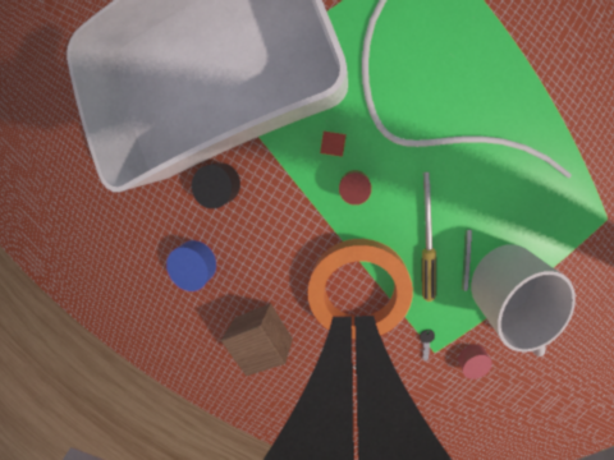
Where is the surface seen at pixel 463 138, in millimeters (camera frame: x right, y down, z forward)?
(153, -91, 305)

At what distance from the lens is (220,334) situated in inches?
16.15

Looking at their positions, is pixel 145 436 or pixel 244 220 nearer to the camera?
pixel 244 220

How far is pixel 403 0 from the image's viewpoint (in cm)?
28.2

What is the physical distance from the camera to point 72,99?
0.35 metres

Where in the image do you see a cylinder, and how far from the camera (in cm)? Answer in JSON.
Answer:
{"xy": [354, 187], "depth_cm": 31.1}

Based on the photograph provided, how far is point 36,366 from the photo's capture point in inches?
16.79

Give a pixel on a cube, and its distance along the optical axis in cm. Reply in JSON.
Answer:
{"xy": [333, 143], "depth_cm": 31.0}

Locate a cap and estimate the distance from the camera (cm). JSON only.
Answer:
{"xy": [215, 185], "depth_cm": 33.0}

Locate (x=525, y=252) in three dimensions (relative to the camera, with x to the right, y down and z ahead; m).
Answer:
(0.225, 0.024, 0.305)

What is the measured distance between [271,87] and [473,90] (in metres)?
0.20

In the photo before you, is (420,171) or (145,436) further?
(145,436)

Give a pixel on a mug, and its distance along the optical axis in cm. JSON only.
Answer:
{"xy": [530, 304], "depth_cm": 33.2}

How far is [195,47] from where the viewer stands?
1.044 ft

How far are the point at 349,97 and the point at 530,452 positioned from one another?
2.082ft

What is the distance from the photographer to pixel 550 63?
27.4 cm

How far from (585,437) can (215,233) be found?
0.72 m

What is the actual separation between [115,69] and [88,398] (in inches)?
19.64

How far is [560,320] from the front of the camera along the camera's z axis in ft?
0.89

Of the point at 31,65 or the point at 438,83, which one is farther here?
the point at 31,65

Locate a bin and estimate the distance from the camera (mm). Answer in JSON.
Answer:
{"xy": [197, 79], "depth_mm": 327}

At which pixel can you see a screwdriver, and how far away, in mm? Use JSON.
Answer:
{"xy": [429, 249], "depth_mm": 334}

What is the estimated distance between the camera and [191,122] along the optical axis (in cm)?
34.0
